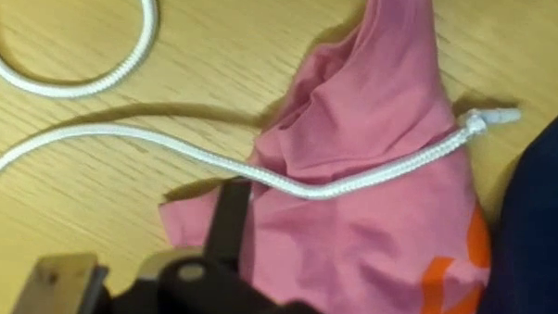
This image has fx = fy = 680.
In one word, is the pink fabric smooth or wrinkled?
Wrinkled

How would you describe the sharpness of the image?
The image is somewhat soft and blurry, particularly around the dark gripper in the foreground.

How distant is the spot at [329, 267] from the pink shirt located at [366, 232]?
The straight-line distance between the pink shirt located at [366, 232] and the spot at [329, 267] is 0.9 inches.

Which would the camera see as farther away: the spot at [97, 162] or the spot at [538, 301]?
Between the spot at [97, 162] and the spot at [538, 301], the object deeper in the scene is the spot at [97, 162].

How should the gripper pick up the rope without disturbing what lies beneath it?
It should pinch the rope alone and lift it gently, taking care not to catch the fabric underneath.

